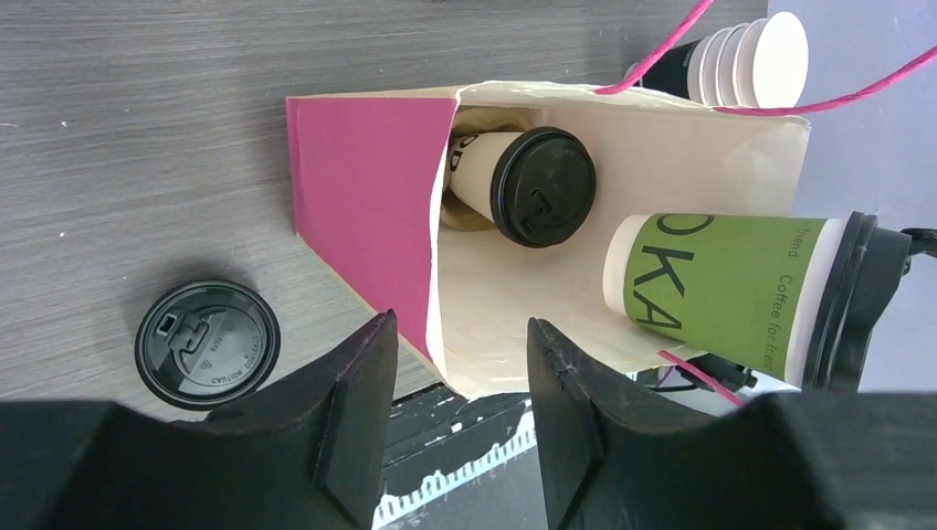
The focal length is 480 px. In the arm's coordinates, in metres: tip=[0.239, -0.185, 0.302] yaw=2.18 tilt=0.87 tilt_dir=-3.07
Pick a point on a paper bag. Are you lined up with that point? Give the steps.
Paper bag: pixel (687, 159)
Spot straight below the gripper: (421, 306)
Offset right in the image ≈ 0.185 m
Offset up in the image ≈ 0.060 m
Image right, in the arm's axes = (cos(yaw), sin(yaw)) = (cos(2.18), sin(2.18)) = (-0.572, 0.820)
Image up, in the arm's axes = (-sin(yaw), cos(yaw)) = (-0.820, -0.572)
Move = offset right * image right + offset up * image up = 0.185 * (-0.572, 0.820) + 0.060 * (-0.820, -0.572) = (-0.155, 0.117) m
Target = tip + move = (0.239, -0.185) + (-0.155, 0.117) = (0.084, -0.068) m
Distance to move = sqrt((-0.155)^2 + 0.117^2) = 0.194 m
Lined up (within 0.02 m)? 0.194 >= 0.02, so no
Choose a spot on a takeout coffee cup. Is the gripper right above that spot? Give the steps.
Takeout coffee cup: pixel (766, 289)
Spot straight below the gripper: (421, 306)
Offset right in the image ≈ 0.141 m
Offset up in the image ≈ 0.000 m
Image right, in the arm's axes = (cos(yaw), sin(yaw)) = (cos(2.18), sin(2.18)) = (-0.572, 0.820)
Image up, in the arm's axes = (-sin(yaw), cos(yaw)) = (-0.820, -0.572)
Move = offset right * image right + offset up * image up = 0.141 * (-0.572, 0.820) + 0.000 * (-0.820, -0.572) = (-0.081, 0.116) m
Target = tip + move = (0.239, -0.185) + (-0.081, 0.116) = (0.158, -0.069) m
Distance to move = sqrt((-0.081)^2 + 0.116^2) = 0.141 m
Lined up (within 0.02 m)? 0.141 >= 0.02, so no
